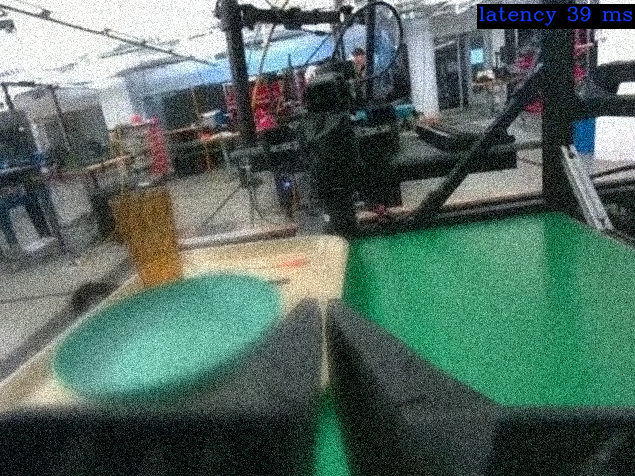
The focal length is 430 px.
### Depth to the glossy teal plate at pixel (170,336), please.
Roughly 566 millimetres.

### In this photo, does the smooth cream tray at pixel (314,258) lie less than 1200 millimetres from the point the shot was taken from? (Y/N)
Y

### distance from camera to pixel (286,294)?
Pixel (286,294) sits about 680 millimetres away.

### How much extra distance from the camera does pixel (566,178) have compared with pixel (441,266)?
Around 194 millimetres, I think.

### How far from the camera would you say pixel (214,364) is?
About 414 millimetres from the camera.

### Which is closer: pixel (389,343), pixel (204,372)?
Pixel (389,343) is closer to the camera.

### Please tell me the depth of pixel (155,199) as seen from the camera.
Roughly 691 millimetres from the viewpoint.

